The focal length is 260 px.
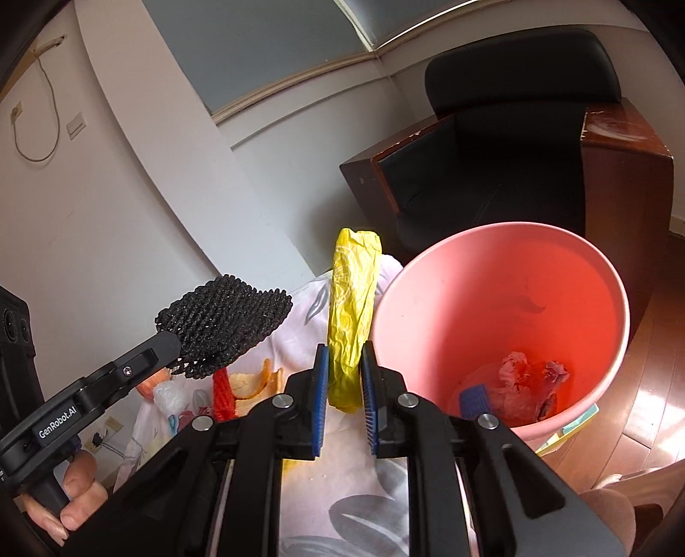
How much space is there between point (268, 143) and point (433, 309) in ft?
3.403

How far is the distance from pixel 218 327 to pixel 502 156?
959 mm

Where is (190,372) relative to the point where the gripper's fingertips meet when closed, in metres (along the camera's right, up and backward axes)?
(-0.095, -0.019, -0.006)

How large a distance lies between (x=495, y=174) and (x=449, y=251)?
598 mm

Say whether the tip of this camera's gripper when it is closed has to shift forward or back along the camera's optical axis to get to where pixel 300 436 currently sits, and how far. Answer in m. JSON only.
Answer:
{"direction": "back", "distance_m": 0.063}

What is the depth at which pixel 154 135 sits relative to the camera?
1.945 ft

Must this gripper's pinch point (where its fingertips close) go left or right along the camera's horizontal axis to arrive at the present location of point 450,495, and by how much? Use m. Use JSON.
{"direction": "right", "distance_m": 0.023}

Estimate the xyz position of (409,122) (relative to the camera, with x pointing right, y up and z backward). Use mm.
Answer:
(377, 924, -1293)

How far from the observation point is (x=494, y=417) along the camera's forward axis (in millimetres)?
65

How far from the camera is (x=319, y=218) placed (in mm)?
1228

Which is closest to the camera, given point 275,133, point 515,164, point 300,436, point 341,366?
point 300,436

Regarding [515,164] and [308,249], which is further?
[308,249]

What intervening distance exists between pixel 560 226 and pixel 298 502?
1.996 ft

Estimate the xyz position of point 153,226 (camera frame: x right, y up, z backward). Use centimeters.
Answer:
(-70.5, 20.6, -77.5)

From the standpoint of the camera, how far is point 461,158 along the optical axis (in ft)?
2.799

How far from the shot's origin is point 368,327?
4.75 inches

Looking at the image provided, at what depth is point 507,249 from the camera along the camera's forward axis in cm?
25.3

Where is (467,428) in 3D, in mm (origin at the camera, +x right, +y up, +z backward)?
(39, -46, -68)

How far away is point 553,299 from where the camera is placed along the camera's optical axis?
0.233 metres

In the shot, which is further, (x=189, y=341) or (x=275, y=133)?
(x=275, y=133)

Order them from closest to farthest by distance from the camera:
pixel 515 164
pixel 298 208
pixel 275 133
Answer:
1. pixel 515 164
2. pixel 275 133
3. pixel 298 208

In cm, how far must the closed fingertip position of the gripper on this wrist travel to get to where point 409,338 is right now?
15.0

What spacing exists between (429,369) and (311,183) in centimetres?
106.1

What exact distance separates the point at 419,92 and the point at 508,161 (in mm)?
781

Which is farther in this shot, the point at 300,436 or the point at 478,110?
the point at 478,110

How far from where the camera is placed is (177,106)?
0.595 m

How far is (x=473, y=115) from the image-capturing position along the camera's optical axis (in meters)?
0.736
